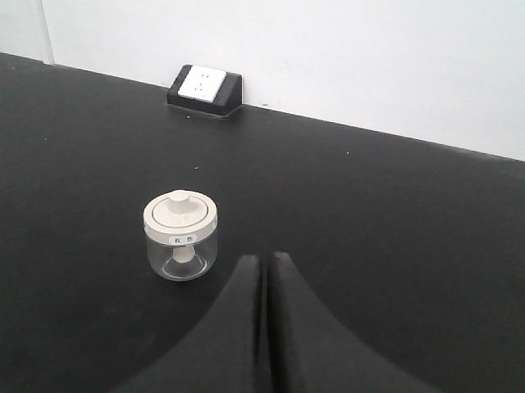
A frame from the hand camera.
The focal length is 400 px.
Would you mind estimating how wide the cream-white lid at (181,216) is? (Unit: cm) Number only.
7.8
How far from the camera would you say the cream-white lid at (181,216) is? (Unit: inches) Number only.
17.2
